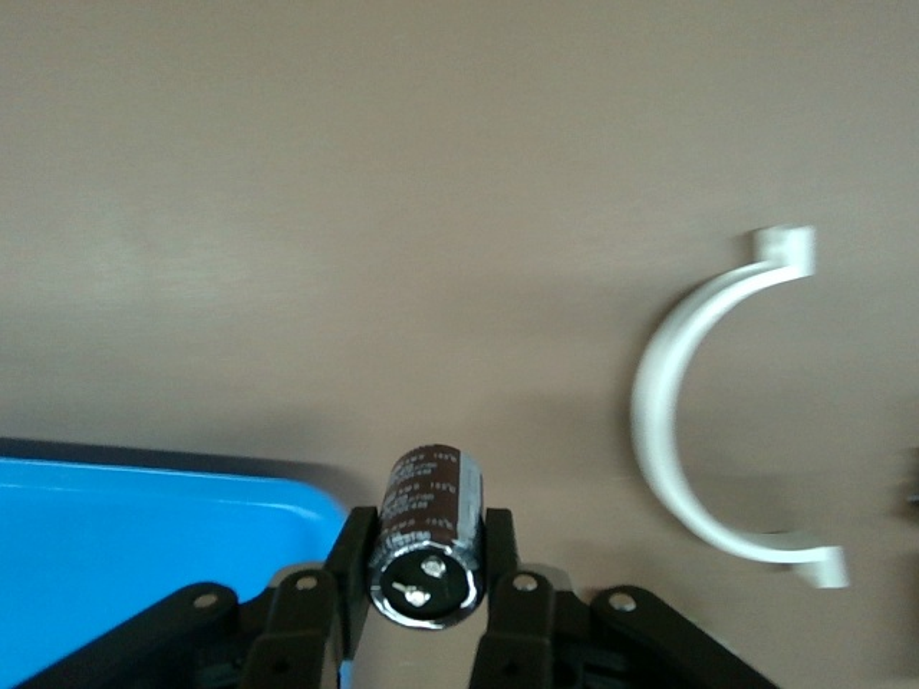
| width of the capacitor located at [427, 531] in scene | 2.5 centimetres |
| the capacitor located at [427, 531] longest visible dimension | 4.8 centimetres |
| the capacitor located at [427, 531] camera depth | 12.9 centimetres |
